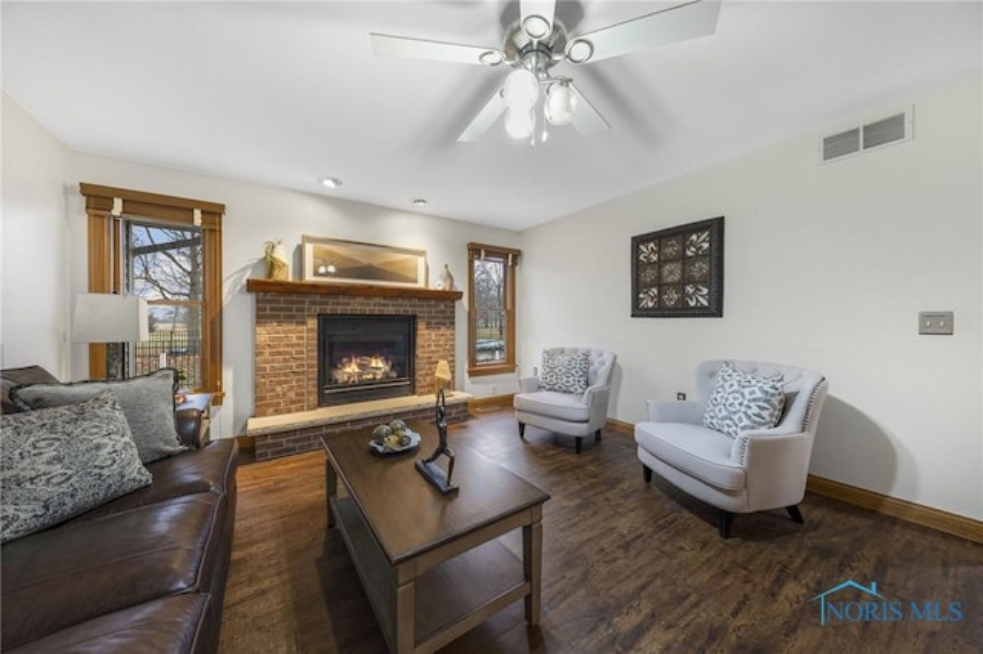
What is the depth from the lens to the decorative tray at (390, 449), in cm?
175.7
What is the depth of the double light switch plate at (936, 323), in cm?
195.8
